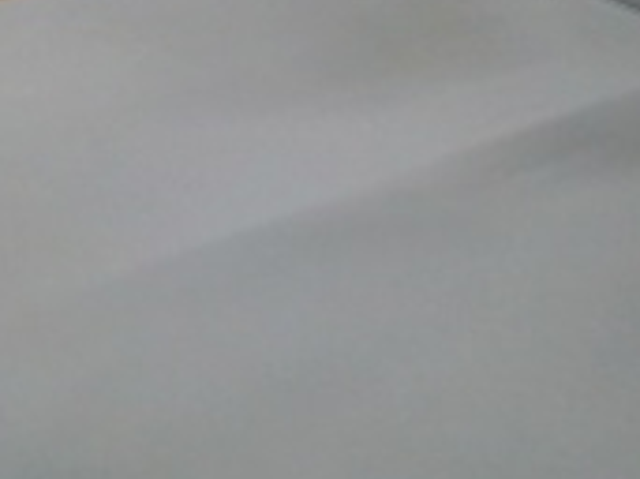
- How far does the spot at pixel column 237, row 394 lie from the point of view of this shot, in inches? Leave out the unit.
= 7.8
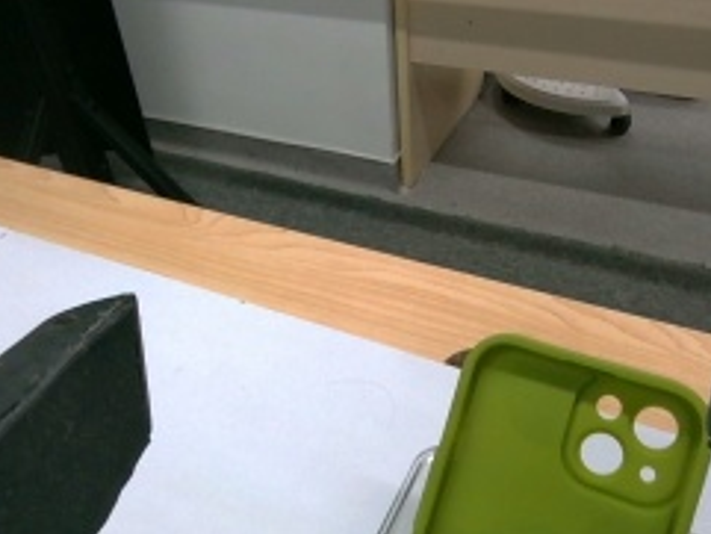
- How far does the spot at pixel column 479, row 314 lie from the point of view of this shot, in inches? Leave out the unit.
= 15.6
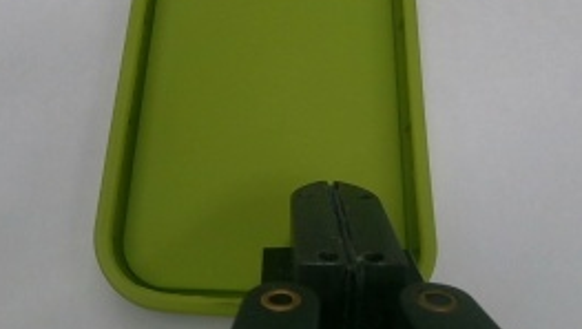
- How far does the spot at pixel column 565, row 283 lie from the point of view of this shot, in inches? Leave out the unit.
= 5.2
